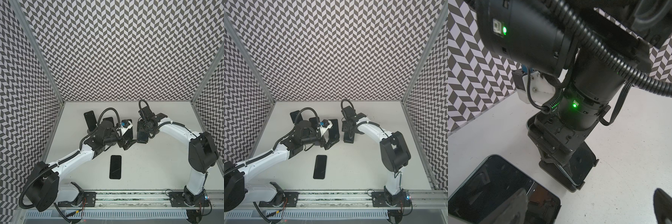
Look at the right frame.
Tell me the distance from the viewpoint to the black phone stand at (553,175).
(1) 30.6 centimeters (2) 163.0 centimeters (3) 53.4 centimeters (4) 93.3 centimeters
1
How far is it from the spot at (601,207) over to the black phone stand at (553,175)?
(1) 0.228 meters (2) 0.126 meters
2
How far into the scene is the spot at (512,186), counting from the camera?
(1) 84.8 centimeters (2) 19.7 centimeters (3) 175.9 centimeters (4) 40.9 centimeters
2
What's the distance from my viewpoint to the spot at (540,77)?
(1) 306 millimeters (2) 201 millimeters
2
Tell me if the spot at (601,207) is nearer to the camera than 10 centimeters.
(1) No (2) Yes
1
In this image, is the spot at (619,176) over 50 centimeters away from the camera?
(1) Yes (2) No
2
